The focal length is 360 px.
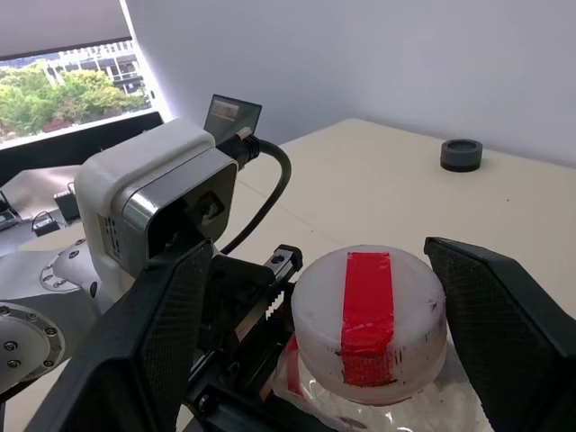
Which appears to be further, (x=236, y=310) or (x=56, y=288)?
(x=56, y=288)

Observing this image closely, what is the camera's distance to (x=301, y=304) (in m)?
0.084

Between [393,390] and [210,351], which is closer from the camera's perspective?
[393,390]

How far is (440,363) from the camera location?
79 mm

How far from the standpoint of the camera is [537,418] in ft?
0.206

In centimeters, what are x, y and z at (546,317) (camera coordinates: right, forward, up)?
(4.6, 6.2, -1.7)

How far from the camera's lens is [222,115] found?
2.862ft

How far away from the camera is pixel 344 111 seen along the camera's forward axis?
2.685 ft

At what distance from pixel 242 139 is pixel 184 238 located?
0.048 m

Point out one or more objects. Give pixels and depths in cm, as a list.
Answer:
- cap (370, 322): 7.5 cm

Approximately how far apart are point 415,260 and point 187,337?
58 millimetres

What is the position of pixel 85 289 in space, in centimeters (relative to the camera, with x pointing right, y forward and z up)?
(-10.2, 18.0, -3.7)

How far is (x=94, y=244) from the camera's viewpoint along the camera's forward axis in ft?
0.391

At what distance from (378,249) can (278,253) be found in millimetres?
77

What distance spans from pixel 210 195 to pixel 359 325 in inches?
2.64

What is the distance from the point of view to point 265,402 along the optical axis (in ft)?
0.410

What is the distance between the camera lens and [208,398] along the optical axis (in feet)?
0.391

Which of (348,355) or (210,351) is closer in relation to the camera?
(348,355)
